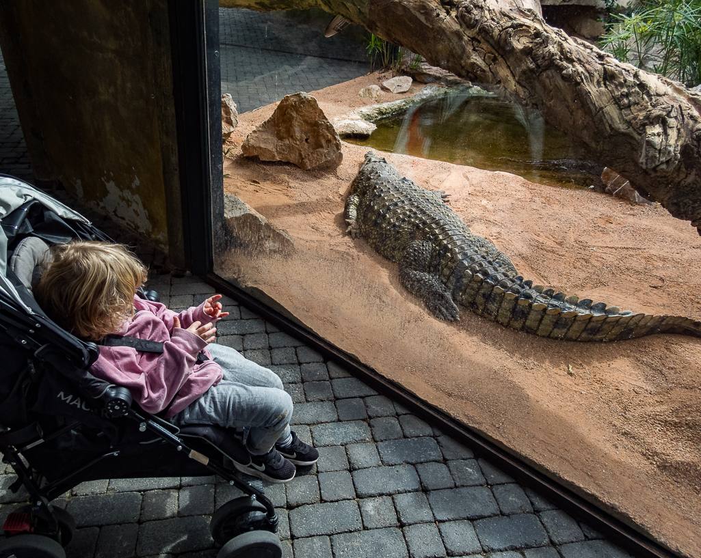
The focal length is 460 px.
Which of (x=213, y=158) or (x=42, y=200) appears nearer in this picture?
(x=42, y=200)

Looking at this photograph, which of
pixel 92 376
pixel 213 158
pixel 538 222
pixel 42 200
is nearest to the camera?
pixel 92 376

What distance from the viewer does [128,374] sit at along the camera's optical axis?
161cm

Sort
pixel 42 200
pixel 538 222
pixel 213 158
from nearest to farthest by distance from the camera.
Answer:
pixel 42 200 < pixel 538 222 < pixel 213 158

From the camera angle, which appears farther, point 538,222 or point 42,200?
point 538,222

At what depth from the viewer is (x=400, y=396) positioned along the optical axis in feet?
9.20

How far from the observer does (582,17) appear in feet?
5.84

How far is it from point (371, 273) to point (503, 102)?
1.57 metres

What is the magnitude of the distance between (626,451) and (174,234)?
3.18 metres

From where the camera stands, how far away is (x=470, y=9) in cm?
206

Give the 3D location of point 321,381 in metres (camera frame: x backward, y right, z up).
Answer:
(-2.92, -0.18, -0.65)

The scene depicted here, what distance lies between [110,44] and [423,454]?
3208 millimetres

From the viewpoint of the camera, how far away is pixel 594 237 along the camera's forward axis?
224 cm

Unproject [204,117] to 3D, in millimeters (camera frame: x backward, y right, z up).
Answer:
(-2965, -932, 1037)

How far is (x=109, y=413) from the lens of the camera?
1.53 m

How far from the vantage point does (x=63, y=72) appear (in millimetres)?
3492

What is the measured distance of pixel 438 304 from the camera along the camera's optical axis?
9.79ft

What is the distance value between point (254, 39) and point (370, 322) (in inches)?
74.8

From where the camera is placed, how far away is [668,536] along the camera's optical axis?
2121 millimetres

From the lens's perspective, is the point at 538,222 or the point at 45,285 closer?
the point at 45,285

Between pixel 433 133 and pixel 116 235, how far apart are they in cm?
282

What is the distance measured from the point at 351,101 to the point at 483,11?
1.38 metres

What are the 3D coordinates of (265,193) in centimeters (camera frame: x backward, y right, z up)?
(-379, -69, 70)
